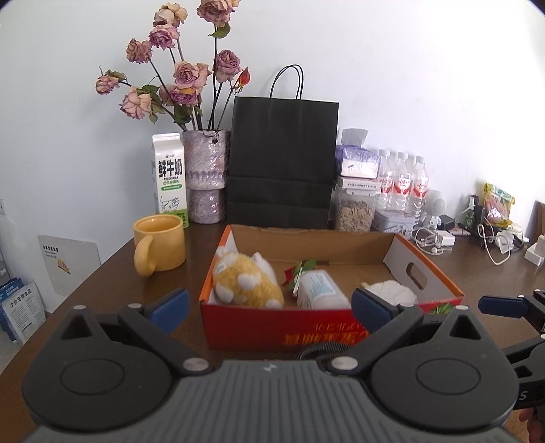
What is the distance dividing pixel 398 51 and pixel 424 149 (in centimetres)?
32.0

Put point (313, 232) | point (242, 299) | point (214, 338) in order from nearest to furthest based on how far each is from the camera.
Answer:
1. point (214, 338)
2. point (242, 299)
3. point (313, 232)

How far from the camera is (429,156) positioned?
673 mm

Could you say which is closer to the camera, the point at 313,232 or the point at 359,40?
the point at 313,232

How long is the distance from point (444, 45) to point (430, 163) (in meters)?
0.428

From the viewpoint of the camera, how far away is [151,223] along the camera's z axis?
46.2cm

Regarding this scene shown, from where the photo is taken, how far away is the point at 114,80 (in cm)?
46.3

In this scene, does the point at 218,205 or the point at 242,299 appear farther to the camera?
the point at 218,205

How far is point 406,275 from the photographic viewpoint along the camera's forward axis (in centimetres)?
40.4

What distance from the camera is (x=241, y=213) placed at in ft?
2.115

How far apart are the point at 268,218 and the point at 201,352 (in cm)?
42.2

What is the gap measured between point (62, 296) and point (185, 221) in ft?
3.160

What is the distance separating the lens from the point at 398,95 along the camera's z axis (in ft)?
2.016

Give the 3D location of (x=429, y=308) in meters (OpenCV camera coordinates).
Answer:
(0.192, 0.098, 0.255)

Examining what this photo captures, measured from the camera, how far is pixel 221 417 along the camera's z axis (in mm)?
40

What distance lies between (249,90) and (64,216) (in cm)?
86.6

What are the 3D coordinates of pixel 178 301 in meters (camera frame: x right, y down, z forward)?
(-0.047, 0.037, 0.119)

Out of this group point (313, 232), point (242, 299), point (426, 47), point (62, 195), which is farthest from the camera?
point (62, 195)

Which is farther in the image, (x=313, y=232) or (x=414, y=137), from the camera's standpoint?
(x=414, y=137)

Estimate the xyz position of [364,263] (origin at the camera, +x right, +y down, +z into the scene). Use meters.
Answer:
(0.189, 0.073, 0.488)

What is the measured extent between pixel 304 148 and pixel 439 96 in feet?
1.675

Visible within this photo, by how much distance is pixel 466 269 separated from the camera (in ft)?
1.554

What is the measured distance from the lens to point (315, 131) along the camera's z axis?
566 millimetres
